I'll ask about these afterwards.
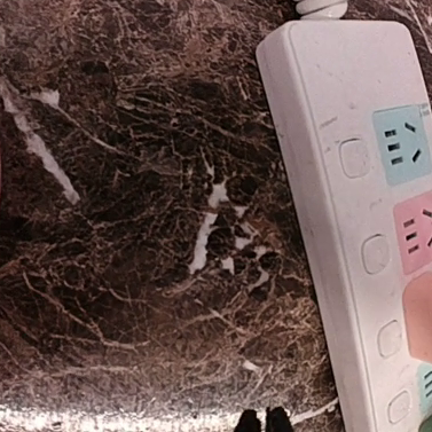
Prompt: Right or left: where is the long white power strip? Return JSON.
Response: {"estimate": "right"}

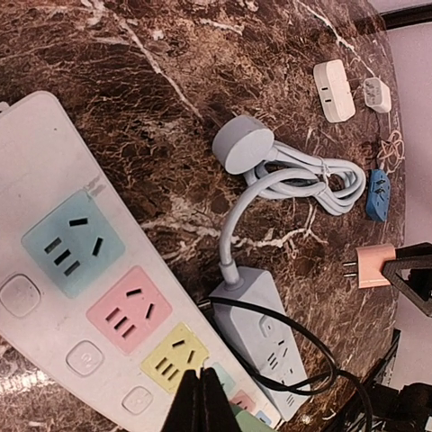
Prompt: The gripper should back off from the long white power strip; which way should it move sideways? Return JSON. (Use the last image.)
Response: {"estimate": "right"}

